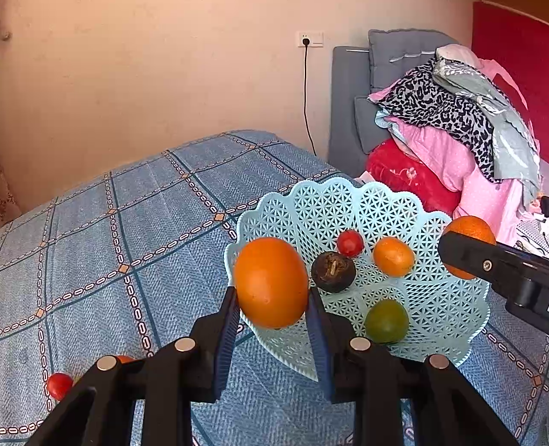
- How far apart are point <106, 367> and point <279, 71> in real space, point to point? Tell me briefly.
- The straight-line distance between point <106, 367> and point <279, 71> is 1369 millimeters.
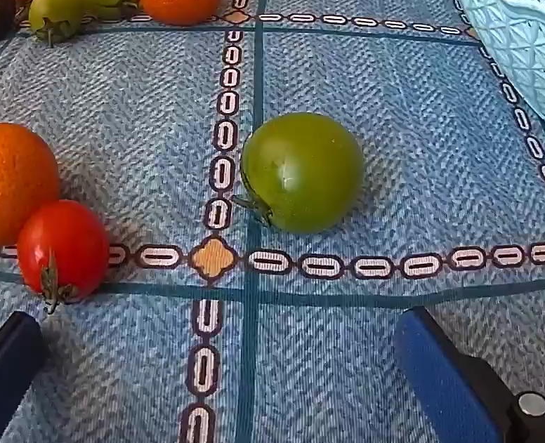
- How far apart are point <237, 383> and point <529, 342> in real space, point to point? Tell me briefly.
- The straight-line distance between point <237, 383> and point <529, 342> is 89 millimeters.
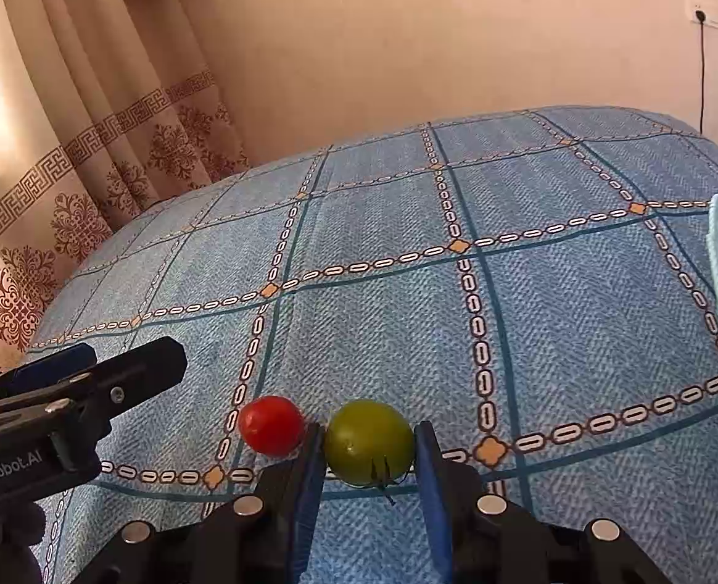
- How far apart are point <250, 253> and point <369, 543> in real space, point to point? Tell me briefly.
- The straight-line distance between point <250, 253> and point <369, 543> is 235 millimeters.
